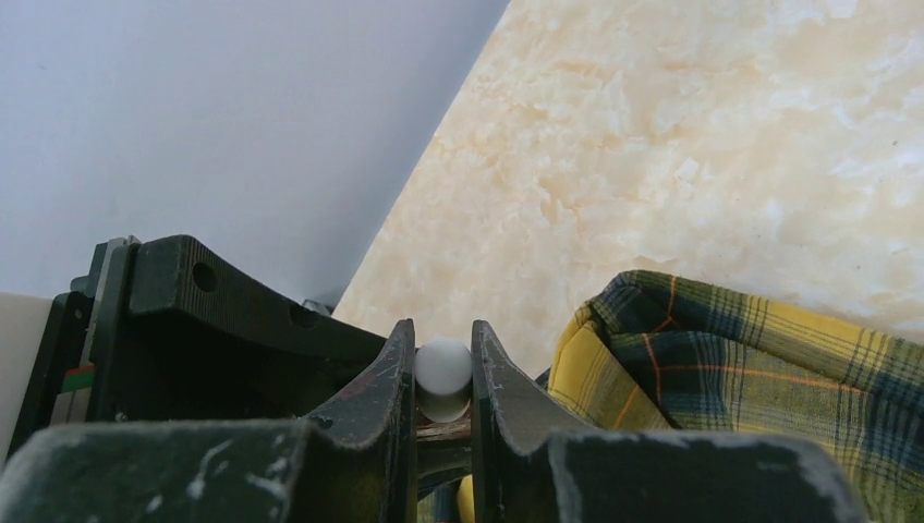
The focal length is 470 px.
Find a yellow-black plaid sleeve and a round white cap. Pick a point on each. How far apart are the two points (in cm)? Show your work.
Yellow-black plaid sleeve: at (741, 376), depth ≈ 22.9 cm
Round white cap: at (444, 373), depth ≈ 11.9 cm
Gap in the image plane ≈ 14.4 cm
Depth gap = 22.9 − 11.9 = 11.0 cm
Distance = √(gap in the image plane² + depth gap²) = √(14.4² + 11.0²) = 18.1 cm
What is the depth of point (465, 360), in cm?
12.1
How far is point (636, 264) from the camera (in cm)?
33.4
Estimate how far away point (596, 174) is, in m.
0.38
